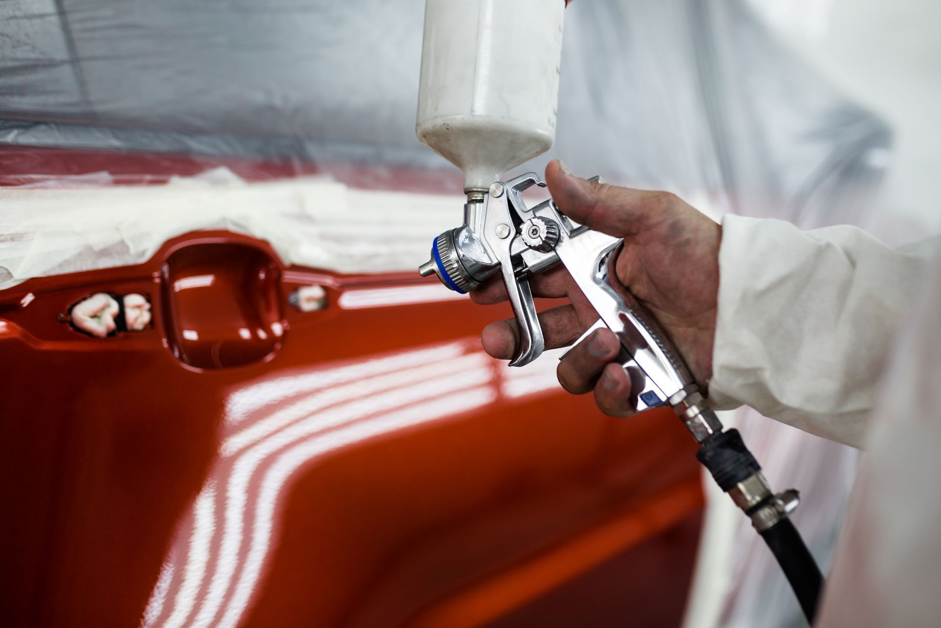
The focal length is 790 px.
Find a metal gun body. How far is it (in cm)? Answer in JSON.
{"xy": [587, 266], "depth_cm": 42.0}
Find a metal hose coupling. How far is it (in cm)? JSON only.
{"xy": [745, 480], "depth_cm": 37.0}
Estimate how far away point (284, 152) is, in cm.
46.9
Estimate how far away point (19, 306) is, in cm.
37.9
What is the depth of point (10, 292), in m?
0.38
